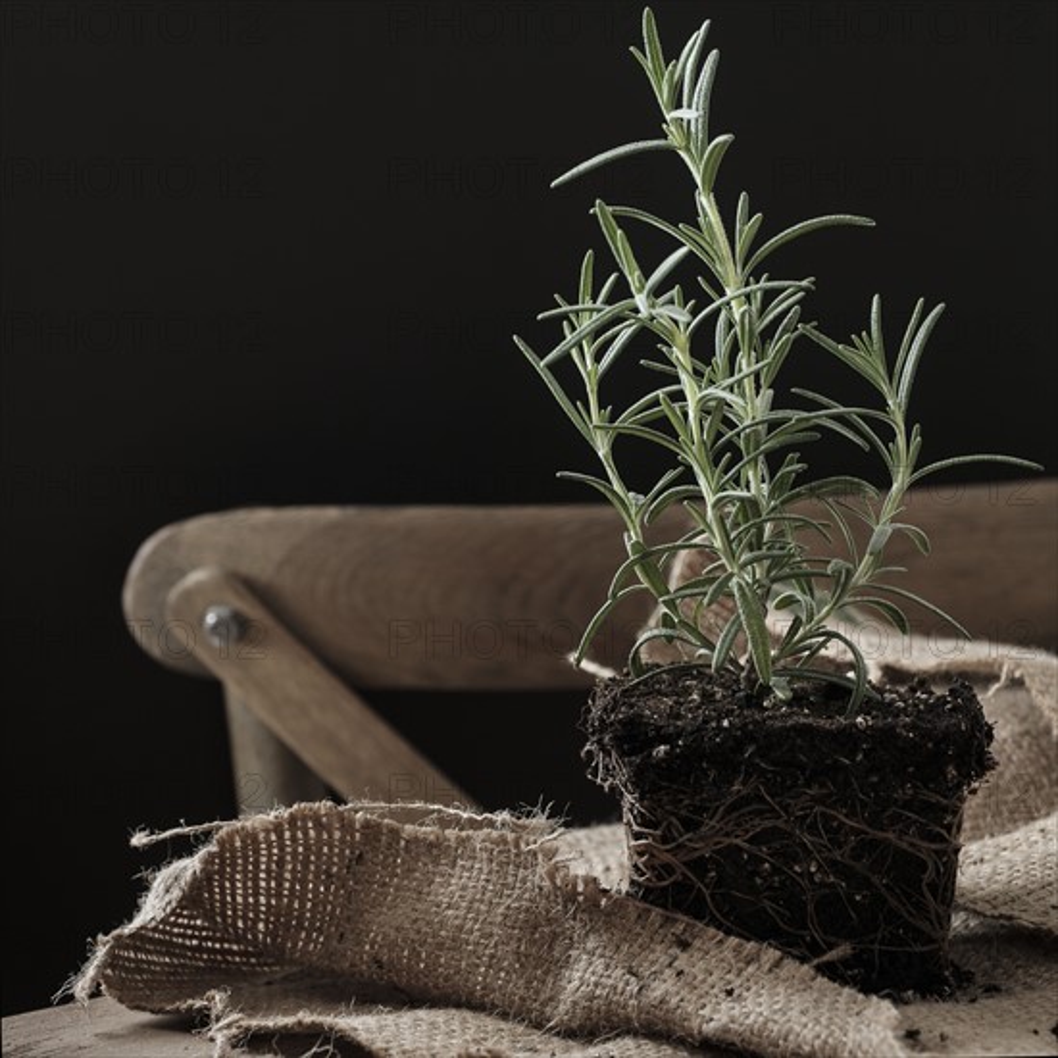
The green rosemary sprig at x=735, y=414 lies at roughly 67 cm from the camera.
Physically, the green rosemary sprig at x=735, y=414 is about 18 cm in length.
